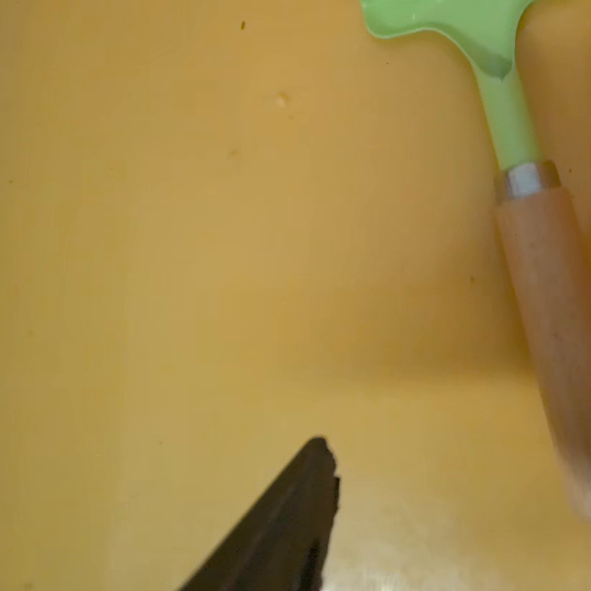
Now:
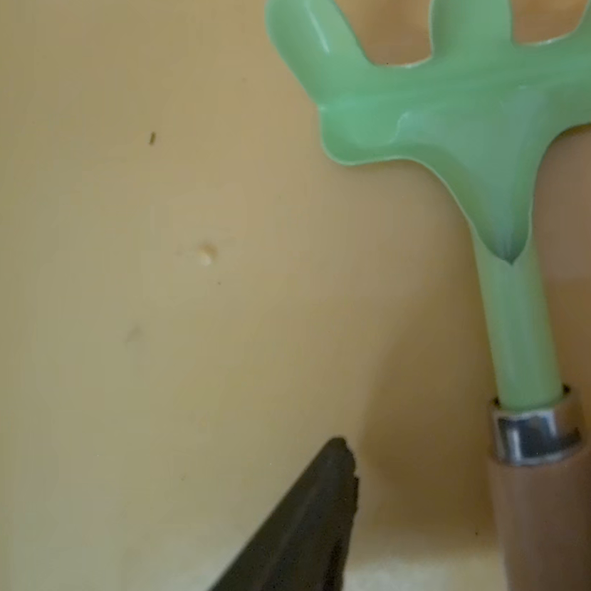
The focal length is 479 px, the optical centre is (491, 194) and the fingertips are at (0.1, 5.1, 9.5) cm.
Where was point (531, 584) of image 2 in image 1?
[527, 268]
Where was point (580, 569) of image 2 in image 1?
[560, 257]
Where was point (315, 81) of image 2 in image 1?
out of view
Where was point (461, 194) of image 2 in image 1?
[464, 44]
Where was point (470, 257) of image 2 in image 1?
[473, 86]
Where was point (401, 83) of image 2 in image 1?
out of view
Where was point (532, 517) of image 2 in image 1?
[526, 226]
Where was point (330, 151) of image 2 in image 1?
[371, 29]
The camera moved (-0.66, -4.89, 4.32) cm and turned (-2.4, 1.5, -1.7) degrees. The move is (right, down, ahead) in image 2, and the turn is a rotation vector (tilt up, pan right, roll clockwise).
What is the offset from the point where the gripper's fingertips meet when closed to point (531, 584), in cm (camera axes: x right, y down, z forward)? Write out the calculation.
Same point in image 1: (527, 268)
Lens distortion: small
Without the rotation = (527, 268) rotated by (2.4, -1.5, 1.7) degrees = (512, 248)
Shift in y = 248 - 584 = -336 px
Pixels from centre = 248 - 194 = 54 px
Depth = (focal length × move down - pixels from centre × move ahead) / shift = (479 × (-4.89) - 54 × 4.32) / (-336) = (-2342.31 - 233.28) / (-336) = -2575.59 / (-336) = 7.7 cm
Right of the camera ≈ 0.7 cm
Down from the camera ≈ 5.8 cm
Offset = (right, down, depth) - fingertips = (0.7, 5.8, 7.7) - (0.1, 5.1, 9.5) = (0.6, 0.7, -1.8) cm
Between the fingers? yes
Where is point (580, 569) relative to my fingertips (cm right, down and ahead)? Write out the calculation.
Same point in image 1: (560, 257)
Lens distortion: small
Without the rotation = (560, 257) rotated by (2.4, -1.5, 1.7) degrees = (545, 238)
Shift in y = 238 - 569 = -331 px
Pixels from centre = 238 - 194 = 44 px
Depth = (focal length × move down - pixels from centre × move ahead) / shift = (479 × (-4.89) - 44 × 4.32) / (-331) = (-2342.31 - 190.08) / (-331) = -2532.39 / (-331) = 7.7 cm
Right of the camera ≈ 1.4 cm
Down from the camera ≈ 5.6 cm
Offset = (right, down, depth) - fingertips = (1.4, 5.6, 7.7) - (0.1, 5.1, 9.5) = (1.3, 0.5, -1.8) cm
Between the fingers? yes
